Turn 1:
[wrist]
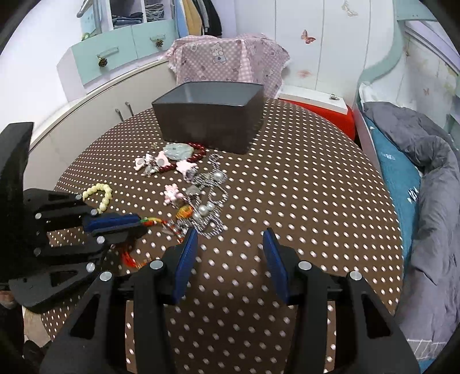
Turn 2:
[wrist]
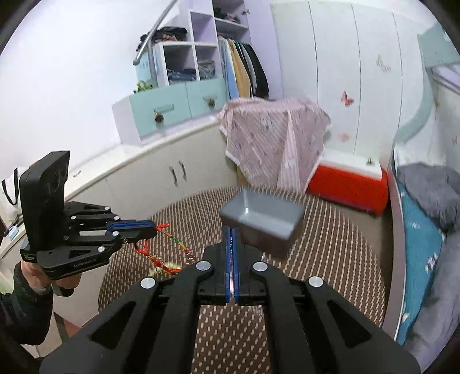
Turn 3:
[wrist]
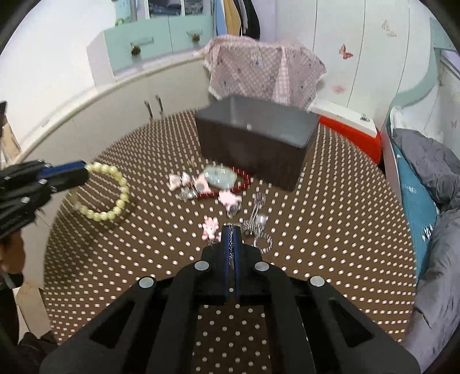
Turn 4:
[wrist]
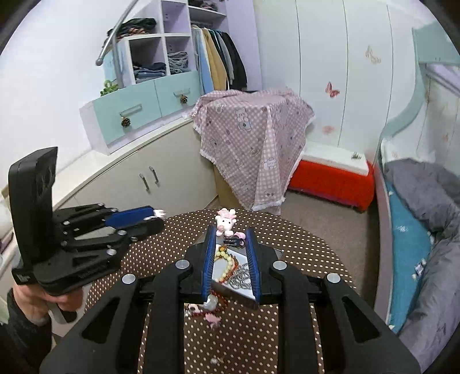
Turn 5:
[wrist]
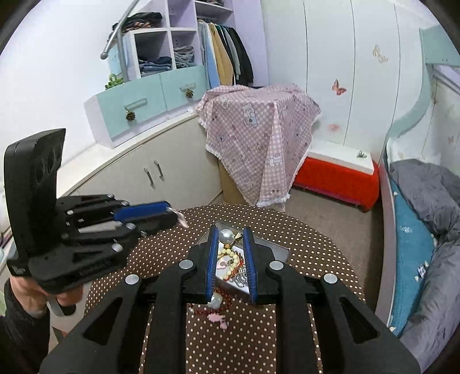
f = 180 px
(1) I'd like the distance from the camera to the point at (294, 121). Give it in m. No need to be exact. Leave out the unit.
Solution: 1.04
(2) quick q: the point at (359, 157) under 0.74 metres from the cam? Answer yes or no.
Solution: no
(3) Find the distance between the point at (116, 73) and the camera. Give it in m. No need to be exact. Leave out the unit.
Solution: 0.73
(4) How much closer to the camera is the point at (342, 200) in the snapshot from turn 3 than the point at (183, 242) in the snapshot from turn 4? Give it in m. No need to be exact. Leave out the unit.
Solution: 0.18
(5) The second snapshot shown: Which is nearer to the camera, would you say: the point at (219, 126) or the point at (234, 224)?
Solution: point at (234, 224)
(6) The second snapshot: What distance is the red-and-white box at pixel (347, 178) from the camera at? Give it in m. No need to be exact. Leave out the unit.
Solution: 1.15
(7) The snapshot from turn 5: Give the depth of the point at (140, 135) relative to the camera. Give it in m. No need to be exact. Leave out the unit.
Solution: 0.81
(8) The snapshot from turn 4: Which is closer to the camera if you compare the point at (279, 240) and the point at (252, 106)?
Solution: point at (279, 240)
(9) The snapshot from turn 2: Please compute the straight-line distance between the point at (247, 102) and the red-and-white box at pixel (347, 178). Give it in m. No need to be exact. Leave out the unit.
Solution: 0.96
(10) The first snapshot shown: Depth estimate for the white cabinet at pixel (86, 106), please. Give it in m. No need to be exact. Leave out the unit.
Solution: 0.52
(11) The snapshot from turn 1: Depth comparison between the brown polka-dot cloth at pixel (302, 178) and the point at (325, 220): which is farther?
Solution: brown polka-dot cloth at pixel (302, 178)
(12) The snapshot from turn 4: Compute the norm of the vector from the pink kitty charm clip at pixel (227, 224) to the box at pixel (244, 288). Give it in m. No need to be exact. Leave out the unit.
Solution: 0.21
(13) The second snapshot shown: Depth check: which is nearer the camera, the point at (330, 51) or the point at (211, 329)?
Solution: point at (211, 329)
